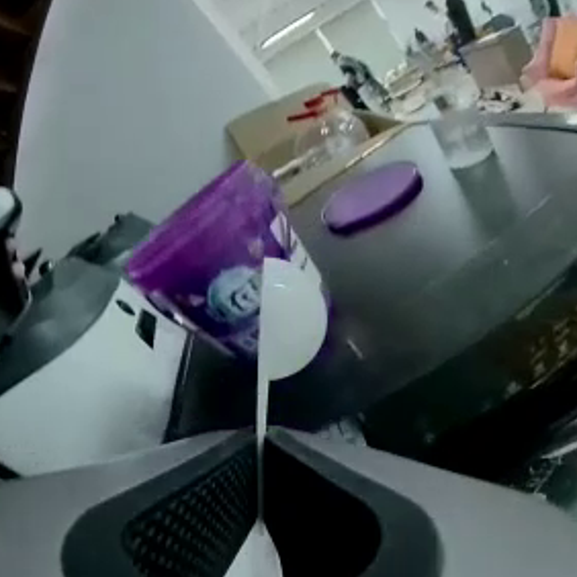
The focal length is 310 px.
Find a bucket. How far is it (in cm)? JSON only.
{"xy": [197, 267], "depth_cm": 23.0}
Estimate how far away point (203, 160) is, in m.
1.463
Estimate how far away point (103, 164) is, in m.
1.365
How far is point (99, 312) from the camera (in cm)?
51.9
